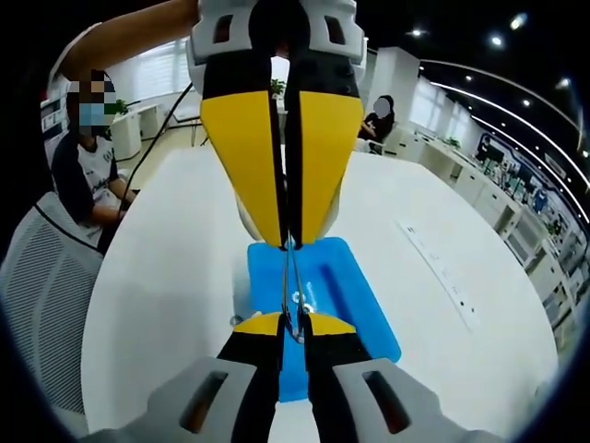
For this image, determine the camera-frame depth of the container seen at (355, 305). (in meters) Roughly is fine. About 0.20 m from the camera.
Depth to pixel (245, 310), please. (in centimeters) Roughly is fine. Somewhere near 20 cm.
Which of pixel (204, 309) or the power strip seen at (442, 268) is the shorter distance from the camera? That's pixel (204, 309).
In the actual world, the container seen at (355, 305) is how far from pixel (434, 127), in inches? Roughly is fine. ~229 in
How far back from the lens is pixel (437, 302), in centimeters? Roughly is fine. 24 cm.
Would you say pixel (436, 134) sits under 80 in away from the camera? no
